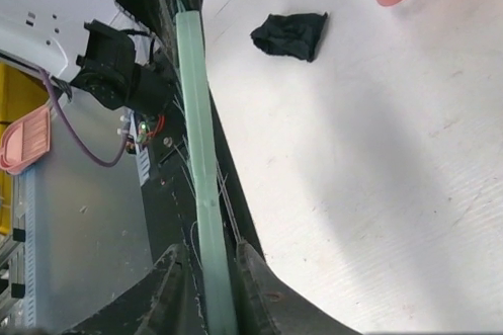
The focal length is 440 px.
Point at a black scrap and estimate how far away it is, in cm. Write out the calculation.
Pixel: (288, 36)
Endpoints: (260, 27), (321, 38)
Size in the image = √((321 − 260)² + (38 − 27)²) = 62 px
True size ≈ 6.9 cm
Distance from the camera = focal length × true size / size in the image = 440 × 6.9 / 62 = 49.0 cm
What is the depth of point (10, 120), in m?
2.785
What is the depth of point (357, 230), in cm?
37.3
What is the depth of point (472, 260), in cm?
30.5
